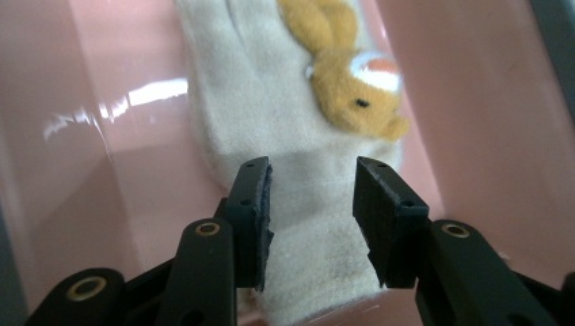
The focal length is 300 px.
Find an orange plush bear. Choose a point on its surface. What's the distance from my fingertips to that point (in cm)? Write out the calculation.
Where the fingertips would meet: pixel (312, 182), depth ~ 11.4 cm
Orange plush bear: pixel (351, 74), depth ~ 11.4 cm
Forward = object depth - fingertip depth = 11.4 - 11.4 = 0.0 cm
Right of the fingertips ~ 1.5 cm
Down from the fingertips ~ -4.2 cm
Distance = sqrt(forward**2 + right**2 + down**2) = sqrt(0.0**2 + 1.5**2 + (-4.2)**2) = 4.5 cm
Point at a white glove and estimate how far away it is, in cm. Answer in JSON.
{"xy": [256, 114], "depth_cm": 11.8}
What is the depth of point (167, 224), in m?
0.14
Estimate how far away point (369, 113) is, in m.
0.12
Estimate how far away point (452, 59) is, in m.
0.16
